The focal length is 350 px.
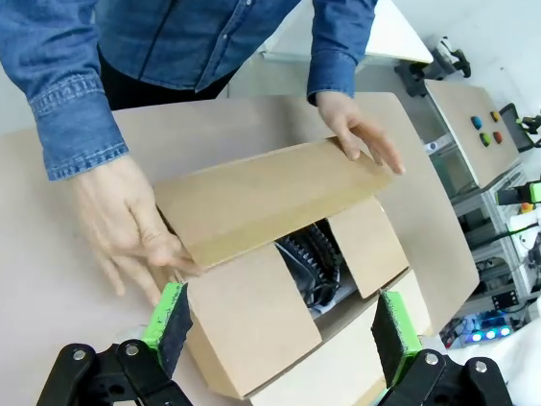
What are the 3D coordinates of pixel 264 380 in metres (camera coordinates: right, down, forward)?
(-0.006, 0.193, 0.347)

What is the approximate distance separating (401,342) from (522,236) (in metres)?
1.76

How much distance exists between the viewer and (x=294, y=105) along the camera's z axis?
27.05 inches

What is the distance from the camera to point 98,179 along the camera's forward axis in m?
0.28

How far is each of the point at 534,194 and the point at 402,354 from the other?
18.16 inches

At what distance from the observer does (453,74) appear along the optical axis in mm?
2590

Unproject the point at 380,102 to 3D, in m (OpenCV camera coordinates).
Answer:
(0.292, -0.268, 0.870)

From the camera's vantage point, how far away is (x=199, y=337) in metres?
0.36

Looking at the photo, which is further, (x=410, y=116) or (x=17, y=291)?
(x=410, y=116)

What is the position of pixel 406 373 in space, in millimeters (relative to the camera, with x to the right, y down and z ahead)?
(39, 48, 86)

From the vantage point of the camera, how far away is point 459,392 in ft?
0.27

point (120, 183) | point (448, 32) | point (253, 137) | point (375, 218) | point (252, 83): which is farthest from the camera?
point (448, 32)

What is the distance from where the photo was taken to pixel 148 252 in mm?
303

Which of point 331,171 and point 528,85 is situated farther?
point 528,85

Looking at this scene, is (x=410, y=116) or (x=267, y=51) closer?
(x=267, y=51)

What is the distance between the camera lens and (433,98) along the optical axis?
1447mm

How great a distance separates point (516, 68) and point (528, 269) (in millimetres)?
1763

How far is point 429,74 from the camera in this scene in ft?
8.35

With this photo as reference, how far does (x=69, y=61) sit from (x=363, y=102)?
2.322 ft

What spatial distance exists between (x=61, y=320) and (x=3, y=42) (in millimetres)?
314

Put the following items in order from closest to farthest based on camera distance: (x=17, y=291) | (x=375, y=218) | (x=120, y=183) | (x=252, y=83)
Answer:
(x=120, y=183)
(x=17, y=291)
(x=375, y=218)
(x=252, y=83)

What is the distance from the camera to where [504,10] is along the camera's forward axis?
2.09 metres

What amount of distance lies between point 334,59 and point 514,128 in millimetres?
2379
